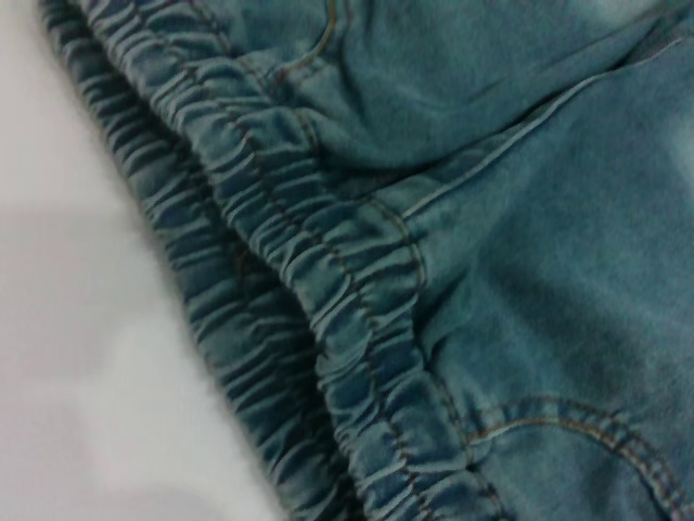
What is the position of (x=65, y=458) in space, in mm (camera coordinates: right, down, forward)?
(-72, 51, 175)

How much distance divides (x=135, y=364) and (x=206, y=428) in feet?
0.091

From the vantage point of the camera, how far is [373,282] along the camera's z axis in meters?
0.206

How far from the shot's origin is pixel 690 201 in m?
0.317

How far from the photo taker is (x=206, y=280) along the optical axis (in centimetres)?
20.1

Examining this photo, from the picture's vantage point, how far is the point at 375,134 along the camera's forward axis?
23.3cm

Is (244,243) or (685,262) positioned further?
(685,262)

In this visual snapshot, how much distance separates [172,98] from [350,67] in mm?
75

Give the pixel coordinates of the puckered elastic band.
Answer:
(326, 315)

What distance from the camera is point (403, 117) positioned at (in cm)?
24.4

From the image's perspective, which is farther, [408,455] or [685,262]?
[685,262]

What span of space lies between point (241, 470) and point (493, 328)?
0.104 meters

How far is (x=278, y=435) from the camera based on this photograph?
0.197 m

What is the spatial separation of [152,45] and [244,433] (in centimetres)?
12.2

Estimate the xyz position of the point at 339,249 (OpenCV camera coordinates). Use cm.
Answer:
(0.0, -0.4, 20.4)

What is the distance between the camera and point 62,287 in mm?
189

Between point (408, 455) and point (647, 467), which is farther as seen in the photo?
point (647, 467)

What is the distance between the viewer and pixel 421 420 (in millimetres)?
201
